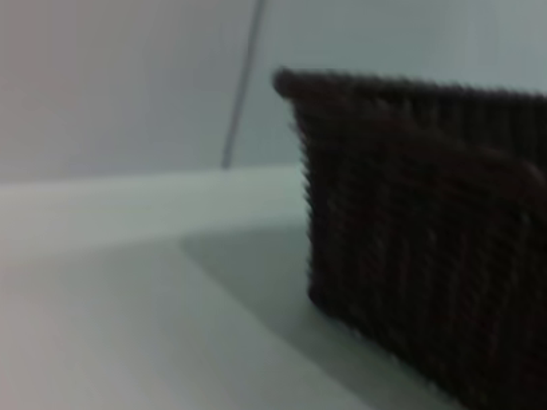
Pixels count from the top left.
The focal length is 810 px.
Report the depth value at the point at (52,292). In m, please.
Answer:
About 0.357 m.
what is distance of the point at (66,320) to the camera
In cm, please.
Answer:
Maybe 33.8 cm.
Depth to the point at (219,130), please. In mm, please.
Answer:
It's 518 mm away.
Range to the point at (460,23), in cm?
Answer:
Somewhere near 60.5 cm.
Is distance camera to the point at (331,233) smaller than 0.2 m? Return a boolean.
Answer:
False
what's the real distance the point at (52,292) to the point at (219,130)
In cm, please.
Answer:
I get 19.1 cm.
